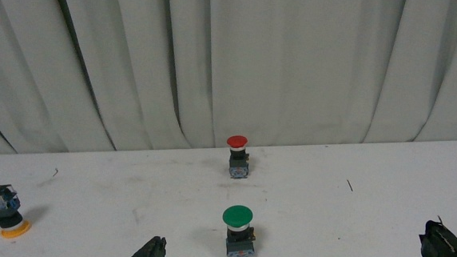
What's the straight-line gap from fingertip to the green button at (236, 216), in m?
0.297m
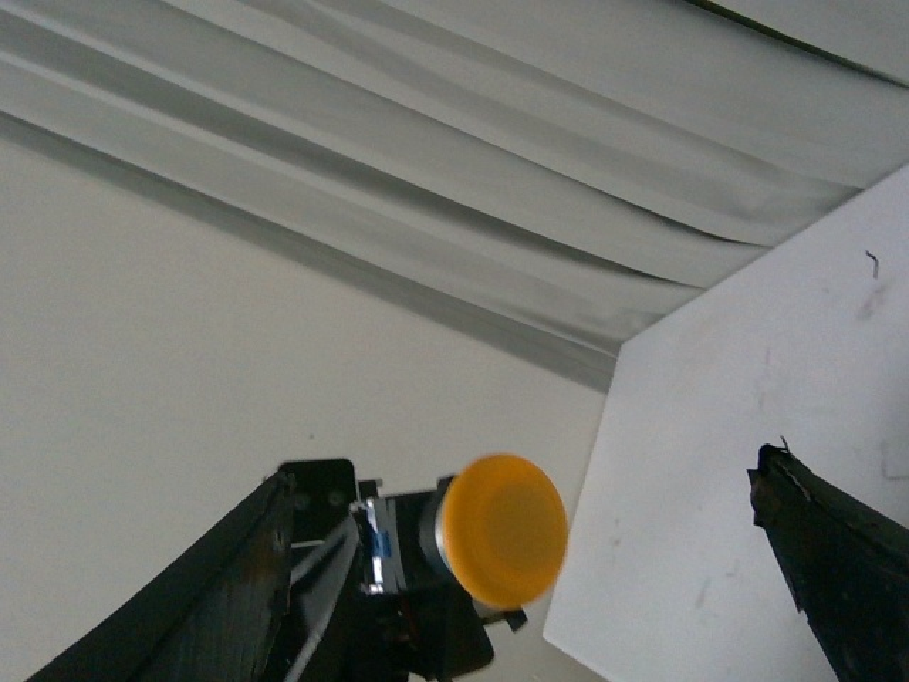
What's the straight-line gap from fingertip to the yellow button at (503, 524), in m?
0.024m
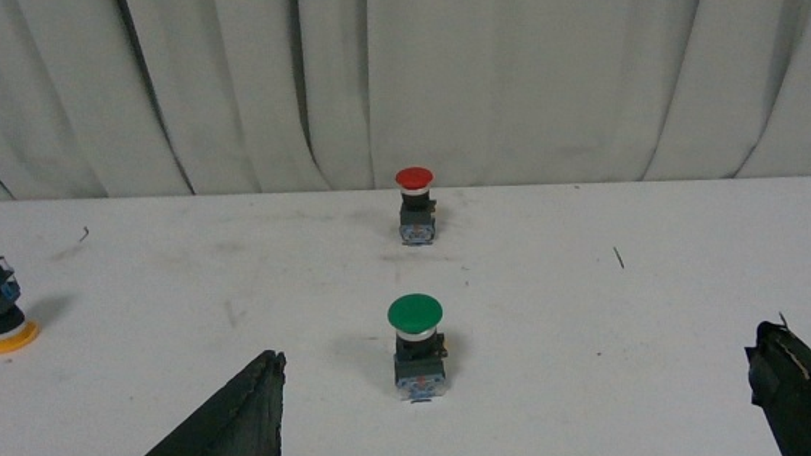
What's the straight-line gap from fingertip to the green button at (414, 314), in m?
0.297m
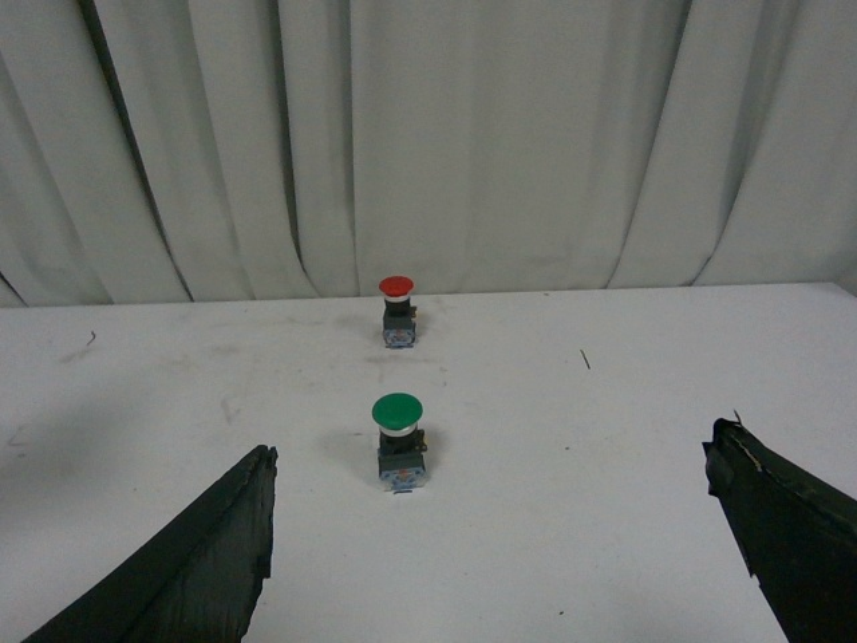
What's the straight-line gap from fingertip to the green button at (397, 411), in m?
0.296m
